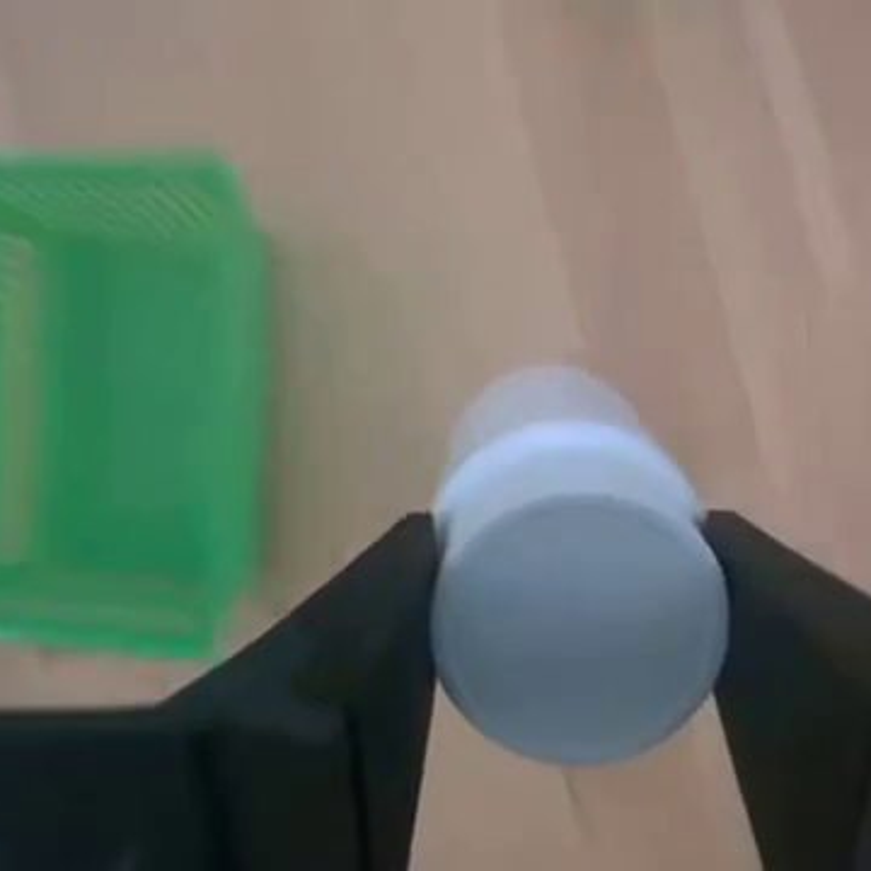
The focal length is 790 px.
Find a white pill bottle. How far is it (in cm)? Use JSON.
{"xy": [572, 581], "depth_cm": 8.6}
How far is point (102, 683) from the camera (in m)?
0.303
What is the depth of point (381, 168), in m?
0.284
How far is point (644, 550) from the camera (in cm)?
8.5
